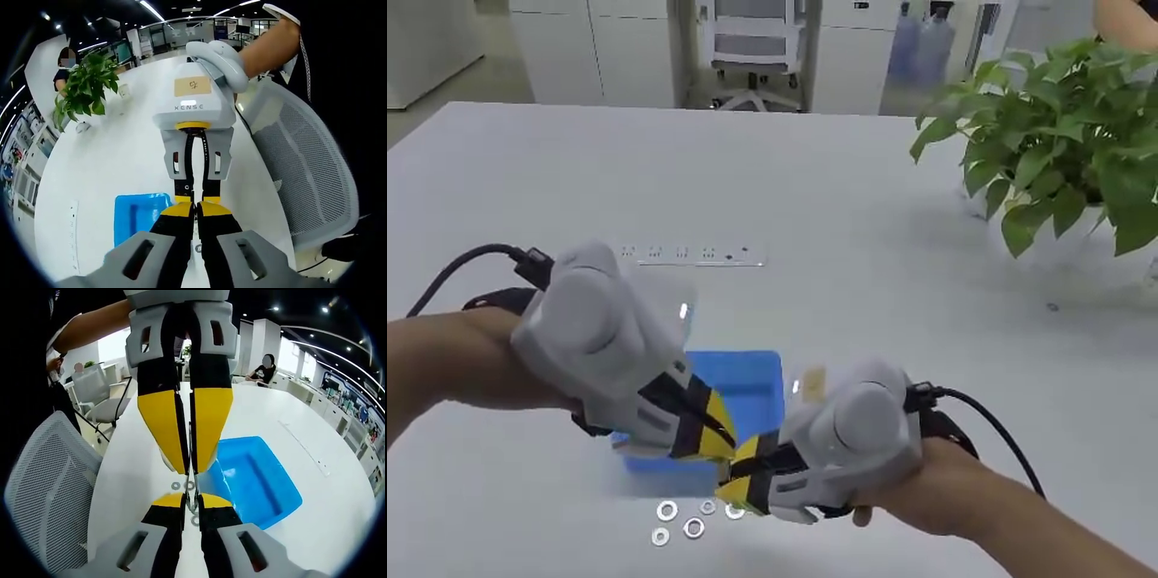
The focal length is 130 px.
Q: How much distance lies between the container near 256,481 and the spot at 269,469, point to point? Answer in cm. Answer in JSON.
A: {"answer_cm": 3.5}
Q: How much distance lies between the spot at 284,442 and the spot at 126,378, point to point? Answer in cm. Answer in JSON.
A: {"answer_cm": 494.2}
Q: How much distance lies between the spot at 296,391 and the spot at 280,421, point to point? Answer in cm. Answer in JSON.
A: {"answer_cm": 283.6}
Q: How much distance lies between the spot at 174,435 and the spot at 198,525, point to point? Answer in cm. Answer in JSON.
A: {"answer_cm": 16.1}
